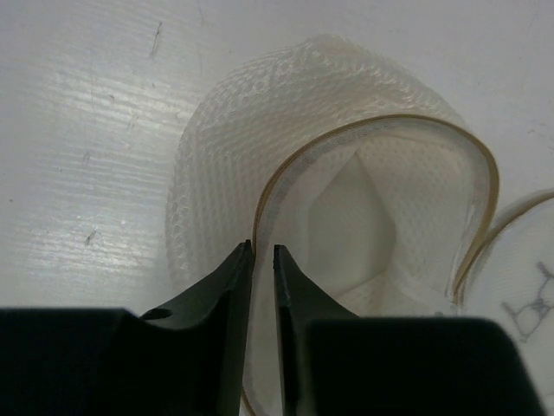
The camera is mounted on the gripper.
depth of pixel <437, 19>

Approx. 7.5 inches

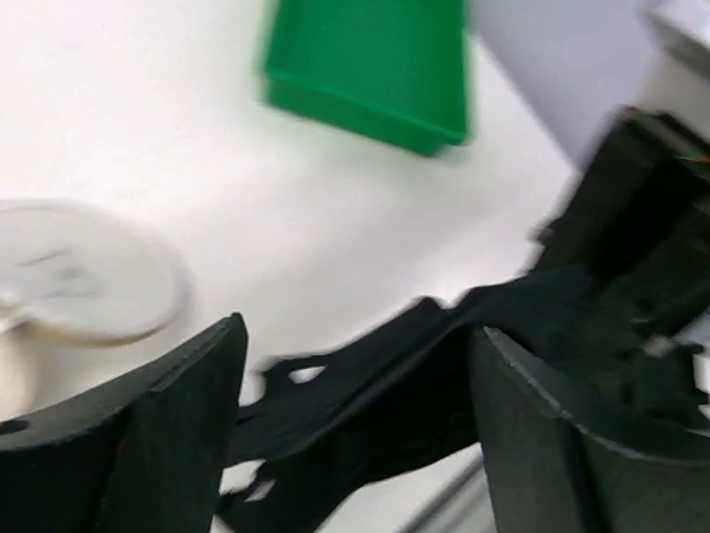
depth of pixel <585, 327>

Approx. 7.5 inches

